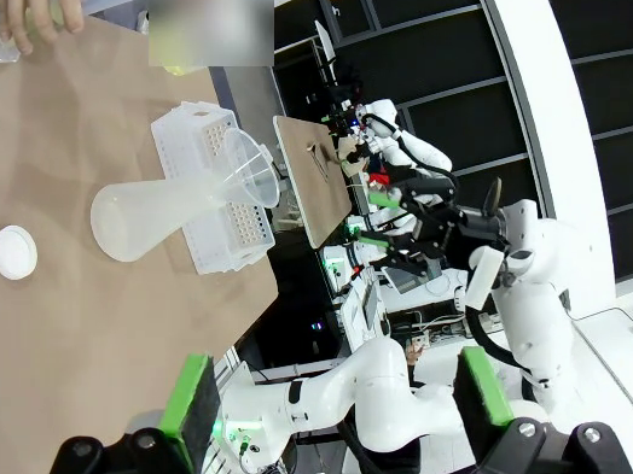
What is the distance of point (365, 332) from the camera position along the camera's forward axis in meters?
2.174

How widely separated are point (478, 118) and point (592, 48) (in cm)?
149.8

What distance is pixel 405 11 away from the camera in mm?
4153

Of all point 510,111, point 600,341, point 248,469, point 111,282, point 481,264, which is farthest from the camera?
point 510,111

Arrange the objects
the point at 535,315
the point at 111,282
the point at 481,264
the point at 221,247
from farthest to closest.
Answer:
1. the point at 221,247
2. the point at 535,315
3. the point at 111,282
4. the point at 481,264

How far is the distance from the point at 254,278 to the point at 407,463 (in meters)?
1.991

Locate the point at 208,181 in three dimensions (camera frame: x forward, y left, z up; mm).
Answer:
(489, 124, 63)

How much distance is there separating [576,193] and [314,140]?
10.205 ft

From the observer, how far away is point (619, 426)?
90.17 inches

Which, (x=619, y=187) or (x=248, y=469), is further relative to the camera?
(x=619, y=187)

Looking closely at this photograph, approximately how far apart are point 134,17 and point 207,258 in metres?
2.260

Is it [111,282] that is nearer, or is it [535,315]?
[111,282]

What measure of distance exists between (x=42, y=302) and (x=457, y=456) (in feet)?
9.875

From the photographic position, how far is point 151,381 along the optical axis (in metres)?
0.526

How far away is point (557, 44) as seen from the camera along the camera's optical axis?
3689 millimetres

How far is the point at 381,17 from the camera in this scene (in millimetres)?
4228

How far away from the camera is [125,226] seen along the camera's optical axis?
1.776ft

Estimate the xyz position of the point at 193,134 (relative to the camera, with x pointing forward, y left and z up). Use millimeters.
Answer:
(667, 196, 163)

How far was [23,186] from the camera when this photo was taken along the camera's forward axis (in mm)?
400

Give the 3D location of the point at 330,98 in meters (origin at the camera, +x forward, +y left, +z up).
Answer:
(3.973, -0.123, 1.305)

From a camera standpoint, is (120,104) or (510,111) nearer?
(120,104)

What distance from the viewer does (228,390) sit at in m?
0.896

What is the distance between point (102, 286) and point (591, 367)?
3.787 metres
